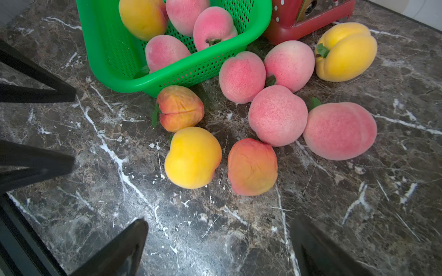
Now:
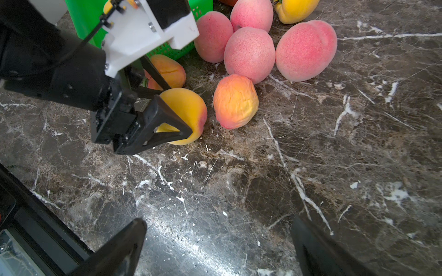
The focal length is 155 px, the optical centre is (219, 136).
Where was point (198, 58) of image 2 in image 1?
[218, 88]
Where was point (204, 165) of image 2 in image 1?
[205, 219]
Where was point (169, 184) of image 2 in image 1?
[164, 230]
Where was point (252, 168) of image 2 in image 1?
[253, 236]
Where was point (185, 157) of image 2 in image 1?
[186, 204]
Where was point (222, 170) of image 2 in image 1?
[223, 229]
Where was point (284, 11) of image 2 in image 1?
[324, 69]
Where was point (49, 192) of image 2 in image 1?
[29, 200]
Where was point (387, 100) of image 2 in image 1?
[401, 200]
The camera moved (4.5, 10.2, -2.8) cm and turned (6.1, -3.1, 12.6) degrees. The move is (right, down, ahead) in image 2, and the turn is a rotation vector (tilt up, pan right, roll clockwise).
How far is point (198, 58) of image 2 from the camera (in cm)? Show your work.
In image 1: (218, 88)
Lens distortion: small, but non-square pixels can throw off triangulation
Depth ~ 33.5 cm
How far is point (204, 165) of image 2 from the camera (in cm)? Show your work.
In image 1: (205, 219)
Lens distortion: small, but non-square pixels can throw off triangulation
Depth ~ 25.7 cm
